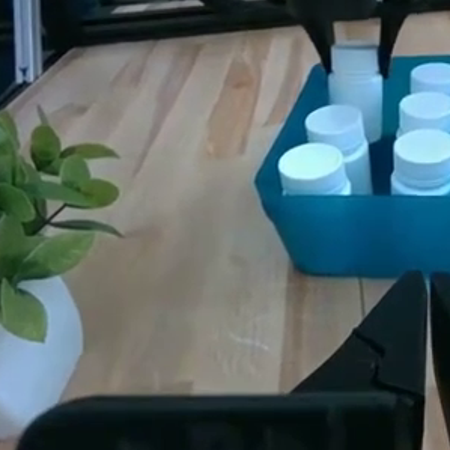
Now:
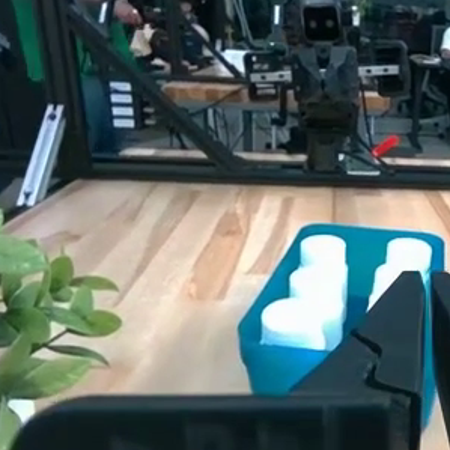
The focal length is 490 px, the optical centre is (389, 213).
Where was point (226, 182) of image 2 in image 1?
[229, 30]
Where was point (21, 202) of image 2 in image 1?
[20, 79]
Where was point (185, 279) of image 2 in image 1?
[201, 138]
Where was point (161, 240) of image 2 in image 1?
[170, 101]
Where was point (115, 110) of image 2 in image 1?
out of view
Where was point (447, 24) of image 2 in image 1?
out of view
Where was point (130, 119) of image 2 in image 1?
out of view
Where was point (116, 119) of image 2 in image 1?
out of view
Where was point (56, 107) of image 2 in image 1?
out of view
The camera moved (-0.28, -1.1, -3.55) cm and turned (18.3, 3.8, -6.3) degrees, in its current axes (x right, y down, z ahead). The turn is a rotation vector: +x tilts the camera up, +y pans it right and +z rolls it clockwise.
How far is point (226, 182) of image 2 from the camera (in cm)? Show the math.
Match in image 1: (229, 30)
Lens distortion: small
Without the rotation = (229, 30) rotated by (-18.3, -3.8, 6.3) degrees = (216, 175)
Parallax in x = 216 - 226 = -10 px
Pixels from centre = 216 - 389 = -173 px
Depth = (focal length * move right - pixels from centre * move ahead) / parallax = (490 * (-0.28) - (-173) * (-3.55)) / (-10) = (-137.2 - 614.15) / (-10) = -751.35 / (-10) = 75.1 cm
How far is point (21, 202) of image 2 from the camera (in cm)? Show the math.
Match in image 1: (20, 79)
Lens distortion: too large to triangulate
Depth by eye ~ 60.9 cm
